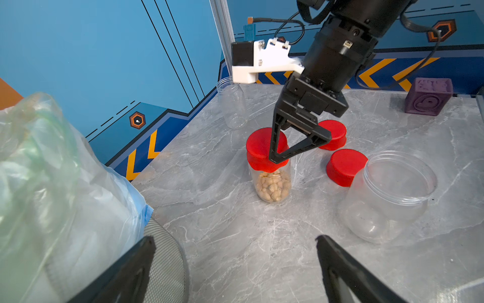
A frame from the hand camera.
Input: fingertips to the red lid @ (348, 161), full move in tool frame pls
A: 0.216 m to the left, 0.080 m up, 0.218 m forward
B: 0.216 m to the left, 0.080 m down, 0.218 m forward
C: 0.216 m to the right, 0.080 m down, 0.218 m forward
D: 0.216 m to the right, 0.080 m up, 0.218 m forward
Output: C
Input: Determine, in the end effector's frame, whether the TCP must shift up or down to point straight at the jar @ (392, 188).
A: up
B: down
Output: B
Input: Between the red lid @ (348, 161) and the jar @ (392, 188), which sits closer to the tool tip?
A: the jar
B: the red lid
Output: A
